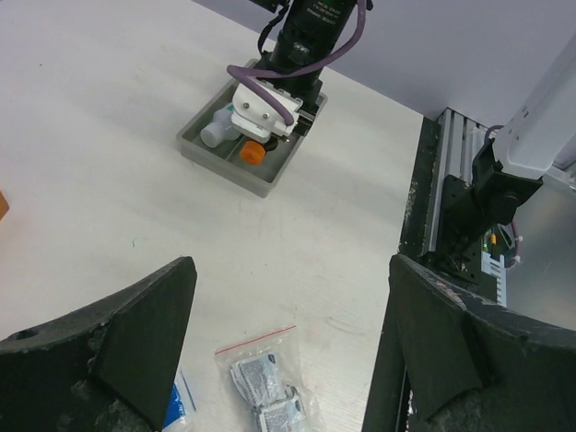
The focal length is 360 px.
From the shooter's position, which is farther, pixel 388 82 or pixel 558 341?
pixel 388 82

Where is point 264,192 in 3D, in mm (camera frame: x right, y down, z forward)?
(-32, -31, 481)

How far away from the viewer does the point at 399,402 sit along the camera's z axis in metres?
0.393

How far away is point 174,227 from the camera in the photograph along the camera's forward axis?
0.430 metres

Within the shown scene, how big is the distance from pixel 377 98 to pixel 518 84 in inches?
10.47

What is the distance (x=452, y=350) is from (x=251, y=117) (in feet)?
0.927

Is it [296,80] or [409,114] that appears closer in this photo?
[296,80]

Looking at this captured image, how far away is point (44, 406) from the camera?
6.2cm

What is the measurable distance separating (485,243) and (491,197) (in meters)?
0.131

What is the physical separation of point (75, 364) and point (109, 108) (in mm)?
511

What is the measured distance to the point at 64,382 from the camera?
6.5cm

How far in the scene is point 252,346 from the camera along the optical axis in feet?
1.244

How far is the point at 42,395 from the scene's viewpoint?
60mm

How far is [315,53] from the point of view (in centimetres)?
35.9

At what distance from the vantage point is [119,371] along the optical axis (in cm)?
8.5

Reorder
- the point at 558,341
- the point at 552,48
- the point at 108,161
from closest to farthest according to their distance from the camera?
the point at 558,341
the point at 108,161
the point at 552,48

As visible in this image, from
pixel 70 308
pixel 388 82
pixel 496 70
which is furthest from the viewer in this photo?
pixel 388 82

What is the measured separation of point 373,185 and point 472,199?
0.143 metres

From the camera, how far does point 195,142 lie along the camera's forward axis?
50.4 cm

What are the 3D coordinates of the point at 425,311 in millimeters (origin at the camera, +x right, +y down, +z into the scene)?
(41, 28, 106)

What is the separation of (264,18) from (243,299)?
59.9cm

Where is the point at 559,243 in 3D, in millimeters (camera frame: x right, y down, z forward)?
(473, 48, 609)

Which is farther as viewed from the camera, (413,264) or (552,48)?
(552,48)
